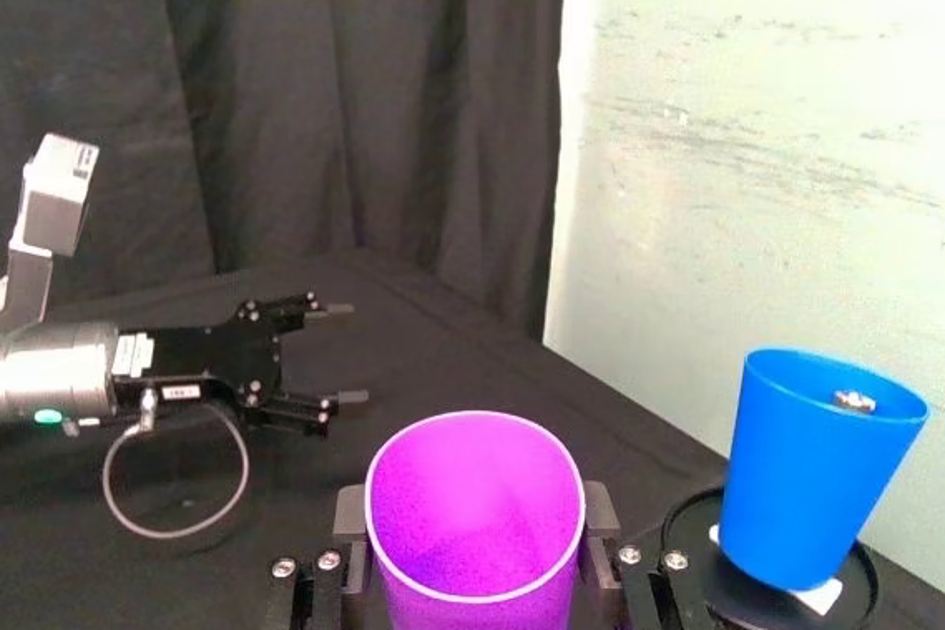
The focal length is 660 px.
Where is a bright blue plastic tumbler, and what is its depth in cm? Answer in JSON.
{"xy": [826, 428], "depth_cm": 22.6}
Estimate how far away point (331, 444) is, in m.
0.516
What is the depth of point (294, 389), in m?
0.588
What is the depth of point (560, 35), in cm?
88.6
